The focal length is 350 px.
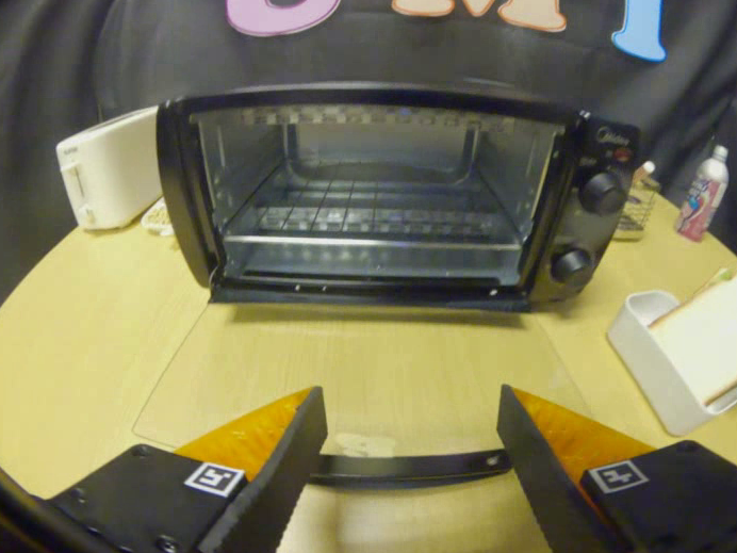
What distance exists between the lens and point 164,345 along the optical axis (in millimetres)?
256

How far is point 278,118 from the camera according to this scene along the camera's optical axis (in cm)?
18.4

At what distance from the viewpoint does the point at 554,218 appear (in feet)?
0.735

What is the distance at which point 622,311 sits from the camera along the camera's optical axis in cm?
24.9

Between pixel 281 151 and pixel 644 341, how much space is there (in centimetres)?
41.7

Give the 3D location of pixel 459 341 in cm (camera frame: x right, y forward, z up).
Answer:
(7.2, 27.2, -6.1)

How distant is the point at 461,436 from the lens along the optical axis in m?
0.209

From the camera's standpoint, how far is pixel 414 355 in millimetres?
262

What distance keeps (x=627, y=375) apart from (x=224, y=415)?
0.331 m

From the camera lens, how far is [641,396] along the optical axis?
21.6 centimetres

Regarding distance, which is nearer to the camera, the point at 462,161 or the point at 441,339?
the point at 441,339

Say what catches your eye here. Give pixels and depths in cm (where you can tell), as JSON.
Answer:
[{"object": "wire rack", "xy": [371, 216]}, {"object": "wooden worktop", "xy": [82, 359]}, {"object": "white holder", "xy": [651, 359], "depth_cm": 20.1}, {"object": "wire basket", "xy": [636, 210]}, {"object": "toaster oven door", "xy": [359, 383], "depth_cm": 24.3}, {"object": "white appliance", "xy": [109, 169]}]

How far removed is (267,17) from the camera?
0.468 metres

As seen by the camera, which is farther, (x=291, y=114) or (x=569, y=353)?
(x=569, y=353)

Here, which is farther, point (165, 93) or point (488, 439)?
point (165, 93)

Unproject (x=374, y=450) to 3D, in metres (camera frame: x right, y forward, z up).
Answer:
(0.000, 0.203, -0.130)

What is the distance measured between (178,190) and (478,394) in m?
0.272

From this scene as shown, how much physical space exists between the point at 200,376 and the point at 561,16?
83.4 cm
